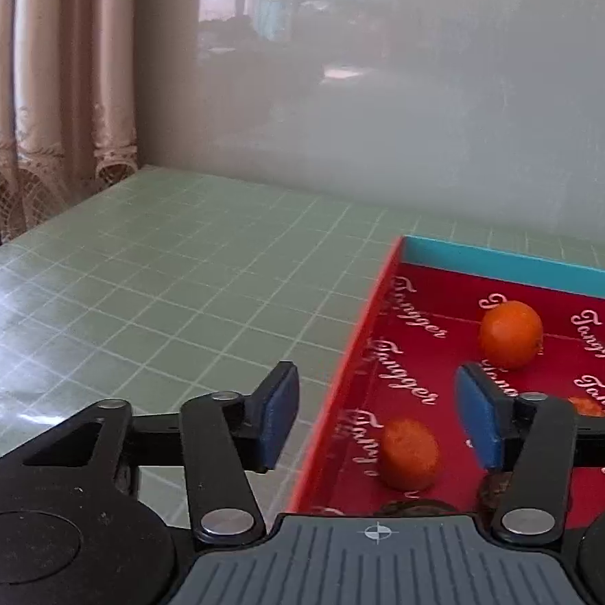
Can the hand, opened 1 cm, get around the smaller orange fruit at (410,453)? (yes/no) no
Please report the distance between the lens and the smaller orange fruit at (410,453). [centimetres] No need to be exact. 21
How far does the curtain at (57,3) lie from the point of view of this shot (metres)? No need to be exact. 0.48
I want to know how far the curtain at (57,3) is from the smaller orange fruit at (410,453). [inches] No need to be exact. 24
